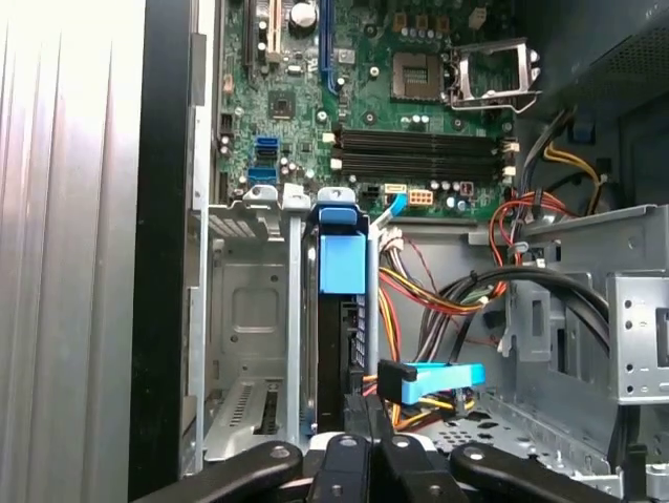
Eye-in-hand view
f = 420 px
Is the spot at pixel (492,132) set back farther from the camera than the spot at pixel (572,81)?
Yes.
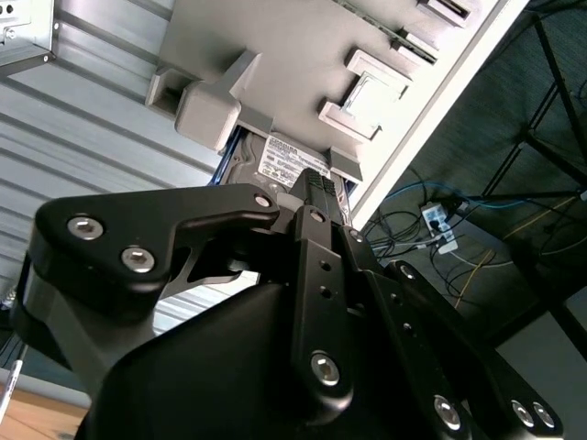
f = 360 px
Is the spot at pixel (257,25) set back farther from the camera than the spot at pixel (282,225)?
Yes.
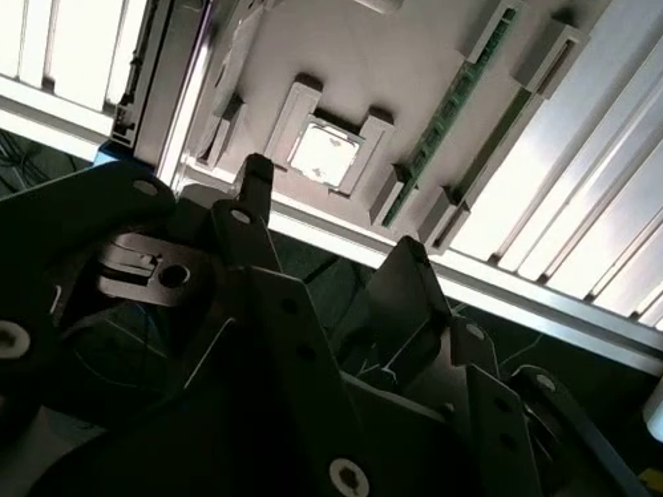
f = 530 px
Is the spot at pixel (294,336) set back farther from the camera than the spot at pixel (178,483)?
Yes.
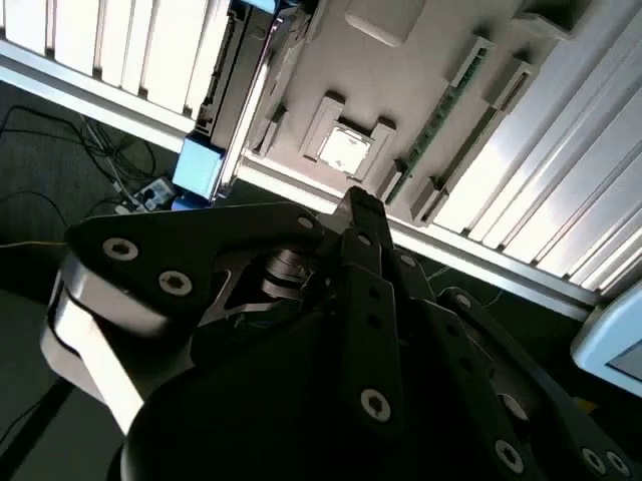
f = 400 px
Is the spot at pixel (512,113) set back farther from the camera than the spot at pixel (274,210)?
Yes.
